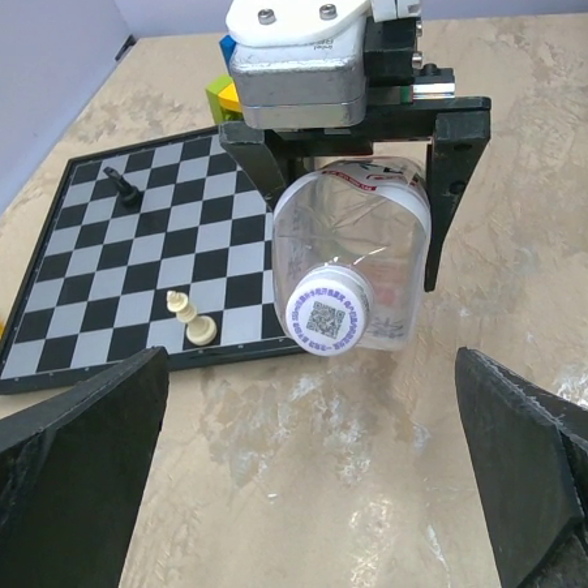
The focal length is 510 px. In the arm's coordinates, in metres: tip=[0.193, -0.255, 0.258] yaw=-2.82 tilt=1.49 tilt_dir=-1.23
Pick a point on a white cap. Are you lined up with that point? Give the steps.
White cap: at (327, 308)
Where the gripper would land if lowered vertically: (409, 530)
Gap right in the image ≈ 0.002 m
Gap up in the image ≈ 0.030 m
Image right, in the arm's axes = (cos(yaw), sin(yaw)) = (cos(-2.82), sin(-2.82)) = (-0.949, -0.316)
Image up, in the arm's axes = (-sin(yaw), cos(yaw)) = (0.316, -0.949)
Move = gap right · image right + gap up · image up = 0.002 · (-0.949, -0.316) + 0.030 · (0.316, -0.949) = (0.008, -0.029) m
New position = tip + move = (0.193, -0.255) + (0.008, -0.029) = (0.201, -0.284) m
Distance to move = √(0.008² + (-0.029)²) = 0.030 m
Lined up (within 0.02 m)? 0.030 ≥ 0.02, so no
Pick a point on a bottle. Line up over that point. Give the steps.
Bottle: at (351, 223)
Where the gripper would land if lowered vertically: (409, 530)
Gap right in the image ≈ 0.009 m (measured in the arm's xy plane; from this camera angle, the point appears left of the landing spot)
Gap up in the image ≈ 0.080 m
Image right, in the arm's axes = (cos(yaw), sin(yaw)) = (cos(-2.82), sin(-2.82)) = (-0.949, -0.316)
Image up, in the arm's axes = (-sin(yaw), cos(yaw)) = (0.316, -0.949)
Move = gap right · image right + gap up · image up = 0.009 · (-0.949, -0.316) + 0.080 · (0.316, -0.949) = (0.017, -0.079) m
New position = tip + move = (0.193, -0.255) + (0.017, -0.079) = (0.210, -0.334) m
Distance to move = √(0.017² + (-0.079)²) = 0.081 m
Lined up to begin with (within 0.02 m)? 0.081 ≥ 0.02, so no
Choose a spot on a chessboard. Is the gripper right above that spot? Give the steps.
Chessboard: at (108, 261)
Where the gripper would land if lowered vertically: (409, 530)
Gap right in the image ≈ -0.277 m
Gap up in the image ≈ 0.257 m
Image right, in the arm's axes = (cos(yaw), sin(yaw)) = (cos(-2.82), sin(-2.82)) = (-0.949, -0.316)
Image up, in the arm's axes = (-sin(yaw), cos(yaw)) = (0.316, -0.949)
Move = gap right · image right + gap up · image up = -0.277 · (-0.949, -0.316) + 0.257 · (0.316, -0.949) = (0.344, -0.156) m
New position = tip + move = (0.193, -0.255) + (0.344, -0.156) = (0.537, -0.411) m
Distance to move = √(0.344² + (-0.156)²) = 0.378 m
Lined up (within 0.02 m)? 0.378 ≥ 0.02, so no
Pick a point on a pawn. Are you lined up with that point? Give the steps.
Pawn: at (201, 327)
Where the gripper would land if lowered vertically: (409, 530)
Gap right in the image ≈ -0.154 m
Gap up in the image ≈ 0.155 m
Image right, in the arm's axes = (cos(yaw), sin(yaw)) = (cos(-2.82), sin(-2.82)) = (-0.949, -0.316)
Image up, in the arm's axes = (-sin(yaw), cos(yaw)) = (0.316, -0.949)
Move = gap right · image right + gap up · image up = -0.154 · (-0.949, -0.316) + 0.155 · (0.316, -0.949) = (0.195, -0.098) m
New position = tip + move = (0.193, -0.255) + (0.195, -0.098) = (0.388, -0.353) m
Distance to move = √(0.195² + (-0.098)²) = 0.218 m
Lined up (within 0.02 m)? 0.218 ≥ 0.02, so no
